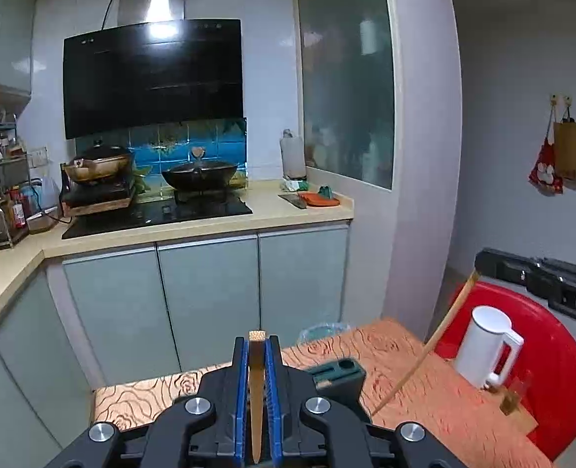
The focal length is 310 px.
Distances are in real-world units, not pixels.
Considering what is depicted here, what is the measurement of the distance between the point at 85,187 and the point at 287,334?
106.9 cm

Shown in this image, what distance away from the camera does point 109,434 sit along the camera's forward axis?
51 millimetres

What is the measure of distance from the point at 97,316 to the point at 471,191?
8.021 ft

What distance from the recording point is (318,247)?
3.990 ft

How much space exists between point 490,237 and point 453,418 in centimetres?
193.5

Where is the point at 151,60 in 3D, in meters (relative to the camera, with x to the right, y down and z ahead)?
(-0.583, -0.817, 1.133)

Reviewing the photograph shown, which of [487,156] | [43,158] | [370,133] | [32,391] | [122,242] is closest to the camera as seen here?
[32,391]

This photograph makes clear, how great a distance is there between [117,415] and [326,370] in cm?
36.2

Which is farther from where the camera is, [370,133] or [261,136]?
[261,136]

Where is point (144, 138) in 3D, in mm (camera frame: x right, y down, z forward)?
(-690, -494, 1342)

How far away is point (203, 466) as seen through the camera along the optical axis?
5.5 centimetres

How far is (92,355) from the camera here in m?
1.006

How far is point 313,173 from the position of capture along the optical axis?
1518 mm

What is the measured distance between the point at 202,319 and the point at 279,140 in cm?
100.1

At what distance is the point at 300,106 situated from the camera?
1.580 m

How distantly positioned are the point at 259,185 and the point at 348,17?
97.5 cm

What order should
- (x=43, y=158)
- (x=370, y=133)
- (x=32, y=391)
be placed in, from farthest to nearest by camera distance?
(x=43, y=158) > (x=370, y=133) > (x=32, y=391)

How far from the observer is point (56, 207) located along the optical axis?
113.4 cm

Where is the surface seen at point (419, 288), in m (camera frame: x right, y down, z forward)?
(0.519, 0.198, 1.107)

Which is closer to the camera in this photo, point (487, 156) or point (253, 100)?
point (253, 100)

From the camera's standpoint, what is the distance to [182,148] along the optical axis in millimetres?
1428

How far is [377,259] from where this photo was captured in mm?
1087

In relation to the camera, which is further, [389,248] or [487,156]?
[487,156]
